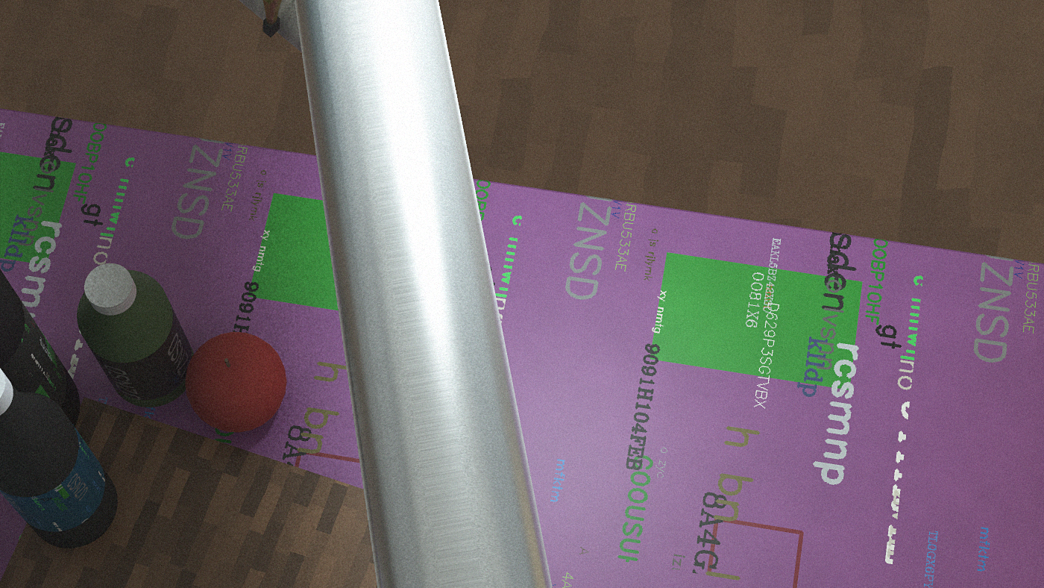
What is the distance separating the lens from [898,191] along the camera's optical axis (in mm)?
2214

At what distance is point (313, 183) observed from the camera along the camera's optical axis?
1419 mm

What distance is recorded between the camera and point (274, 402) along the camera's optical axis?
1314mm

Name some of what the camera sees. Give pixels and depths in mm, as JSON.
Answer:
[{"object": "bottle", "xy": [134, 335], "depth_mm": 1258}]

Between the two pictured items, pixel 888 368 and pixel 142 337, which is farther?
pixel 888 368

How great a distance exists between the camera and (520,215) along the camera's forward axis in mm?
1406

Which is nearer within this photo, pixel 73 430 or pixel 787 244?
pixel 73 430

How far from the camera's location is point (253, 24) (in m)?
2.315

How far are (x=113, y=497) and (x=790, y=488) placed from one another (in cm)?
45.1

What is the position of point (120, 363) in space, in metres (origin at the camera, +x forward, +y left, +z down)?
(1.277, 0.259, 0.044)

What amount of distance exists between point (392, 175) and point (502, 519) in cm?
17.9

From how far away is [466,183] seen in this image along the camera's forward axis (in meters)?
0.919

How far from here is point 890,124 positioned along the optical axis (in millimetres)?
2247

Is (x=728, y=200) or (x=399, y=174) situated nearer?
(x=399, y=174)

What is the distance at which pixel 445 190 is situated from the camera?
902mm

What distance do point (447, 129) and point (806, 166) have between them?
1348 mm

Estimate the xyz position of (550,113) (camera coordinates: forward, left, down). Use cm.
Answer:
(226.1, -3.3, -20.6)

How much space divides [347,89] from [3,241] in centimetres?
55.6
